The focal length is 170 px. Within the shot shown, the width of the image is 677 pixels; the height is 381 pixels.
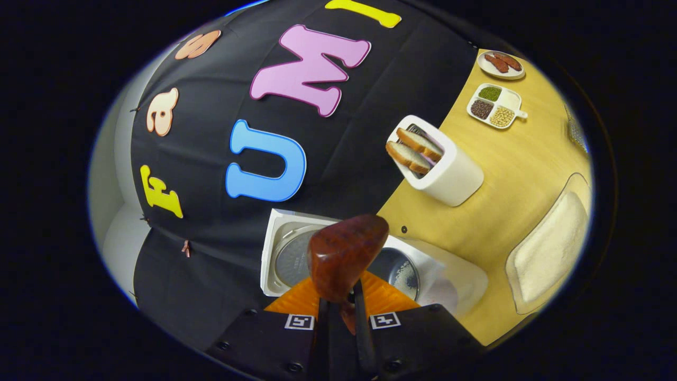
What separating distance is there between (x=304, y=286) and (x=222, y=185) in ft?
2.057

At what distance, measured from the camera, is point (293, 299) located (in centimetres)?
8.5

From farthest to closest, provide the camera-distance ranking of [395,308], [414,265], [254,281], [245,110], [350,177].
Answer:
[254,281] → [350,177] → [245,110] → [414,265] → [395,308]

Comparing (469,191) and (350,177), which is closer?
(469,191)

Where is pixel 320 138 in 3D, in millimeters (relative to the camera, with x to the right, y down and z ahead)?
(-62, -206, 539)

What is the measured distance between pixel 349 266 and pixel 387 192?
25.90 inches

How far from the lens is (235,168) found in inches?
21.01

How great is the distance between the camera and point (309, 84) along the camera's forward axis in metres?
0.412

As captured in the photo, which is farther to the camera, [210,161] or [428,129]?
[210,161]

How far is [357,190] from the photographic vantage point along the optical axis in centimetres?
67.4

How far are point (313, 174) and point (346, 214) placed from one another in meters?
0.240

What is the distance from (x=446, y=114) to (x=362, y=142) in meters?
0.381

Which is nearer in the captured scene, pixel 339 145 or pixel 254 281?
pixel 339 145

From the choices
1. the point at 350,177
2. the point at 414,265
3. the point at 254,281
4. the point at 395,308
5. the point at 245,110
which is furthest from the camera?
the point at 254,281

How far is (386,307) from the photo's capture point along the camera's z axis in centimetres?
7.5

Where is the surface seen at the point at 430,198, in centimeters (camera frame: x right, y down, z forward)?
(27.5, 1.7, 46.2)

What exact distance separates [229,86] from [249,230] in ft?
2.168

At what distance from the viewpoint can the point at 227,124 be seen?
0.447 metres

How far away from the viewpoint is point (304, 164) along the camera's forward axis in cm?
58.1

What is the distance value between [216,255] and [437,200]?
1.046m

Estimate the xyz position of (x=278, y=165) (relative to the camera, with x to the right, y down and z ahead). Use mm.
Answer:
(-215, -113, 569)

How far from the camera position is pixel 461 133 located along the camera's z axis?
37.0 centimetres

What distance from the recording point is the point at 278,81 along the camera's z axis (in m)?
0.387
